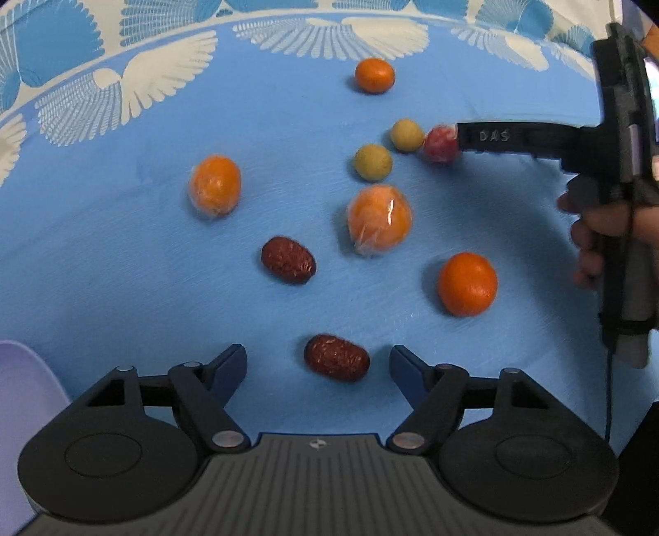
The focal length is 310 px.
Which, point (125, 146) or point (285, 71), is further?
point (285, 71)

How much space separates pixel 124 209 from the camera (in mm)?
197

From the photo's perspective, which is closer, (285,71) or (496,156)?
(496,156)

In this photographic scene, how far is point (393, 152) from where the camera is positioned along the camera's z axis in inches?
8.61

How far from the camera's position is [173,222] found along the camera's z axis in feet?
0.631

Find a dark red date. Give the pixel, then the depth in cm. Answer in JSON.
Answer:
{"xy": [336, 357], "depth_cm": 14.7}

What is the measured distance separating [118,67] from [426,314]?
455 millimetres

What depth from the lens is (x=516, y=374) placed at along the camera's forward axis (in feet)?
0.278

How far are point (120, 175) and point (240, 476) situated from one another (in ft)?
0.845

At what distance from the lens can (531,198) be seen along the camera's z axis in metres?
0.206

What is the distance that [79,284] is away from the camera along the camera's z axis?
172mm

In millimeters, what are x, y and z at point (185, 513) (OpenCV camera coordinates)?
(-23, 40, 36)

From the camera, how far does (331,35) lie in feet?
1.003

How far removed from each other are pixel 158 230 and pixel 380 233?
0.485 feet

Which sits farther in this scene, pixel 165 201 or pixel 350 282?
pixel 165 201

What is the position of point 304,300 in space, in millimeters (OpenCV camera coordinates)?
(-9, 14, 171)

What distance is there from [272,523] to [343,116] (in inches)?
10.42

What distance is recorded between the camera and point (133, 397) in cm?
7.1

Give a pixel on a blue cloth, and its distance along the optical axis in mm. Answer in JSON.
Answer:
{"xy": [124, 256], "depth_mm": 182}

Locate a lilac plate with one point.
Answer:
(29, 396)
